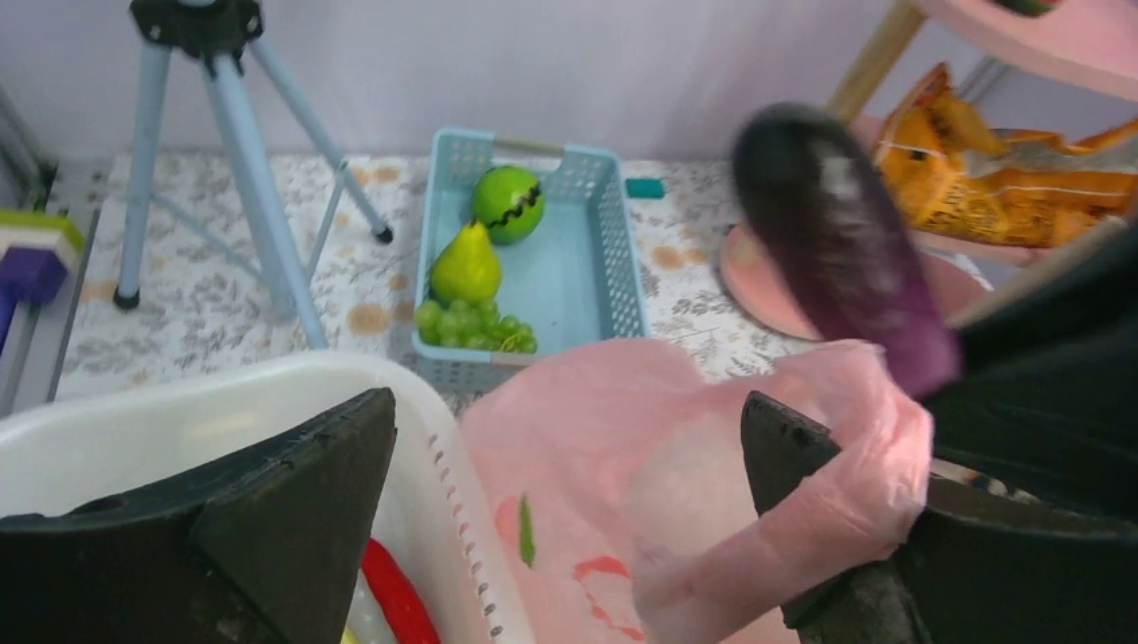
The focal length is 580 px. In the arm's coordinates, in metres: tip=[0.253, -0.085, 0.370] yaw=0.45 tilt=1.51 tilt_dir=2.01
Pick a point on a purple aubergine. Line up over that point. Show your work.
Purple aubergine: pixel (819, 208)
Where the gripper would land: (481, 584)
Offset right in the picture ≈ 0.073 m
Offset up in the picture ≈ 0.061 m
Picture right, in the arm's axes = (cos(yaw), sin(yaw)) = (cos(0.45), sin(0.45)) = (0.900, 0.435)
Picture up, in the arm's axes = (-sin(yaw), cos(yaw)) = (-0.435, 0.900)
Move = offset right · picture right + offset up · picture up = 0.073 · (0.900, 0.435) + 0.061 · (-0.435, 0.900) = (0.039, 0.087) m
Goal = tip + move = (0.253, -0.085) + (0.039, 0.087) = (0.292, 0.002) m
Distance to move = √(0.039² + 0.087²) = 0.095 m
Already lined up (within 0.02 m)? 0.095 ≥ 0.02, so no
